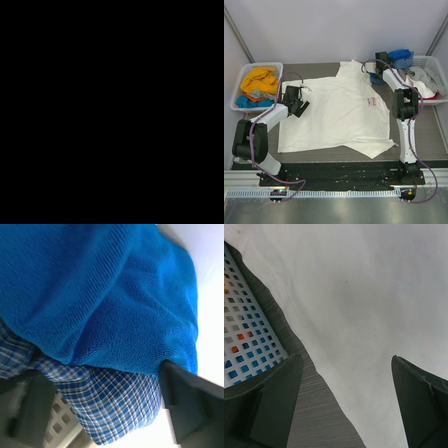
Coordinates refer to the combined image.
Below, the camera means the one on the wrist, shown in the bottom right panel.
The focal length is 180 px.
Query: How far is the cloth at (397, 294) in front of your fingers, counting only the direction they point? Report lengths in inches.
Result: 2.4
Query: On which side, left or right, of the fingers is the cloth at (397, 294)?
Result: right
